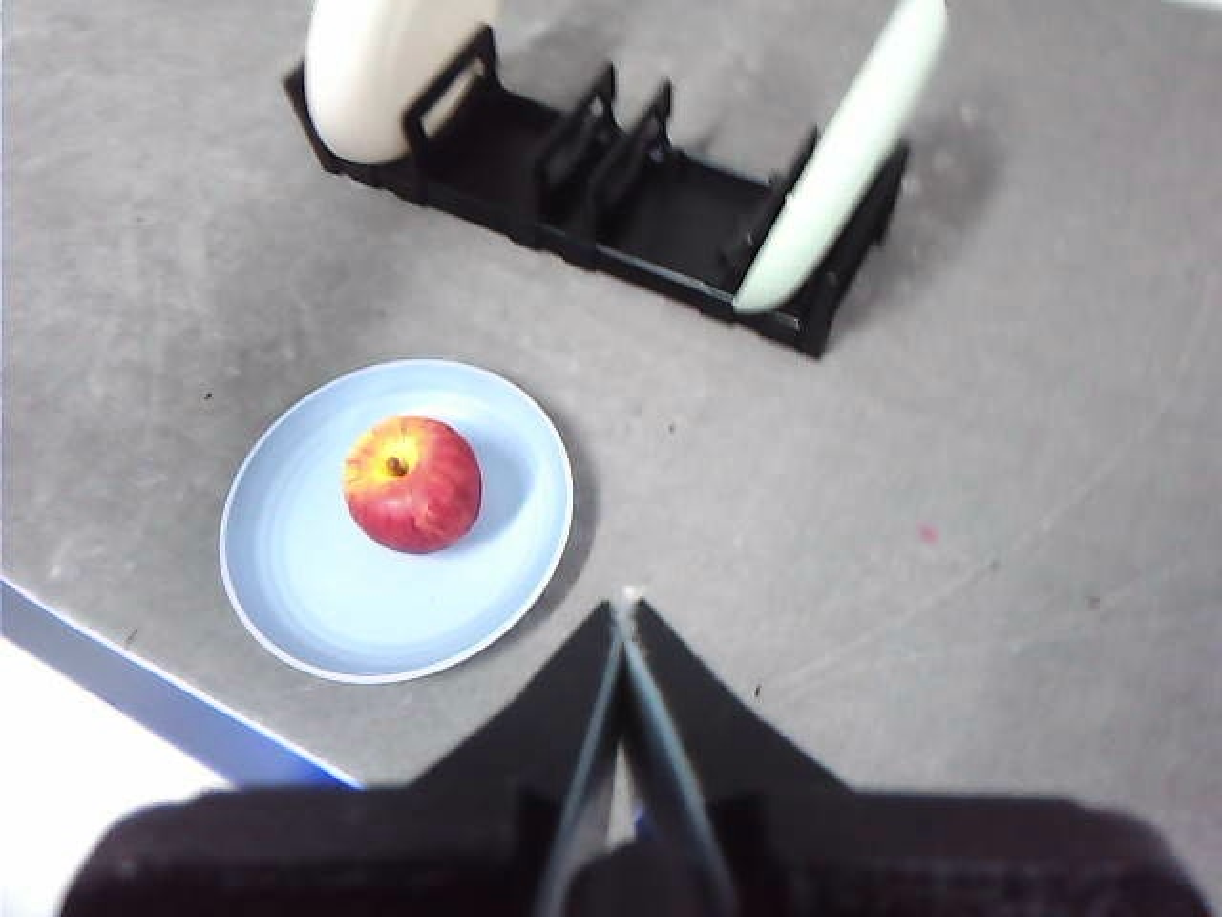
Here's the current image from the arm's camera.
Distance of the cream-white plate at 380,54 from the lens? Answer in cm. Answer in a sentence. The cream-white plate at 380,54 appears at a camera distance of 50.3 centimetres.
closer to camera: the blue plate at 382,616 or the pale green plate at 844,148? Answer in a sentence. Between the blue plate at 382,616 and the pale green plate at 844,148, the one closer to the camera is the pale green plate.
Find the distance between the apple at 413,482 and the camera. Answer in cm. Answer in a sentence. The z-distance from the camera to the apple at 413,482 is 44.0 centimetres.
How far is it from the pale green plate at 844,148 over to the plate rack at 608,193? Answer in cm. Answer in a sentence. The real-world distance between the pale green plate at 844,148 and the plate rack at 608,193 is approximately 20.8 centimetres.
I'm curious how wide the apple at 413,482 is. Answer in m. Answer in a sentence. For the apple at 413,482, the width is 0.071 metres.
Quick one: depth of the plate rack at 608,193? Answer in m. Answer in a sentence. Relative to the camera, the plate rack at 608,193 sits at a depth of 0.560 metres.
